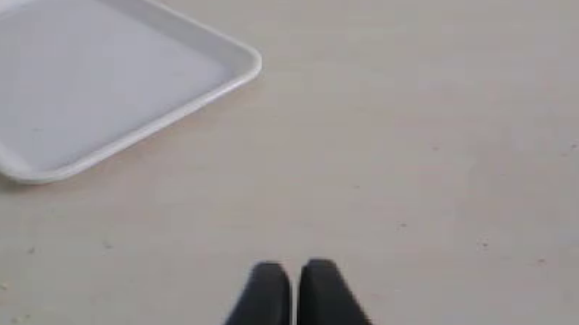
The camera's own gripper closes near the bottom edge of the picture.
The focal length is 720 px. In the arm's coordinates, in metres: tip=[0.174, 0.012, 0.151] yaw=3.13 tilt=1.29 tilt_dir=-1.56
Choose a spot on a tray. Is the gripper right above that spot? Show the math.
Tray: pixel (67, 69)
Spot straight below the gripper: below the image
Gap right in the image ≈ -0.175 m
Gap up in the image ≈ 0.373 m
Image right, in the arm's axes = (cos(yaw), sin(yaw)) = (cos(3.13), sin(3.13)) = (-1.000, 0.012)
Image up, in the arm's axes = (-sin(yaw), cos(yaw)) = (-0.012, -1.000)
Move = gap right × image right + gap up × image up = -0.175 × (-1.000, 0.012) + 0.373 × (-0.012, -1.000) = (0.171, -0.375) m
New position = tip + move = (0.174, 0.012) + (0.171, -0.375) = (0.345, -0.363) m
Distance to move = √(0.171² + (-0.375)²) = 0.412 m
Lined up (within 0.02 m)? 0.412 ≥ 0.02, so no
